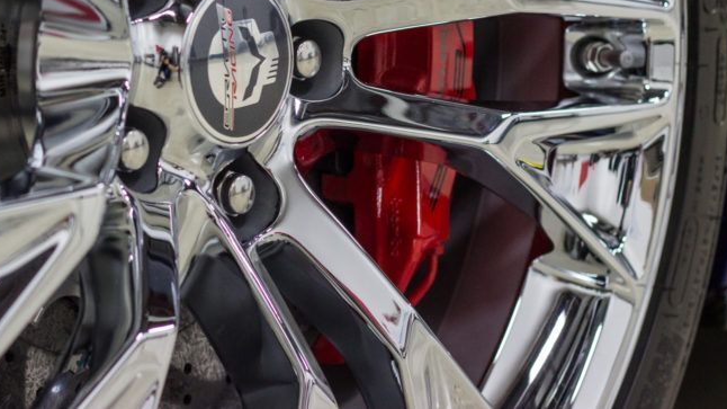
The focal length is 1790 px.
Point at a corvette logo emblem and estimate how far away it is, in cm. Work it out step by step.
Pixel: (240, 63)
Edges: (231, 130), (242, 19)
Span in pixels = sqrt((242 - 231)^2 + (130 - 19)^2) = 112 px
True span ≈ 4.4 cm
Distance = focal length * true span / span in pixels = 1790 * 4.4 / 112 = 70.3 cm
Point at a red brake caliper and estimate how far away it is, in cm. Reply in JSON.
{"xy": [397, 59], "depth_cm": 86.8}
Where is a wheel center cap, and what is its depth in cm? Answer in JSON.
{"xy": [238, 62], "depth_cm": 71.1}
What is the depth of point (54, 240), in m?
0.64
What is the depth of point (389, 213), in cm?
86.5
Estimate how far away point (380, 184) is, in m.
0.86
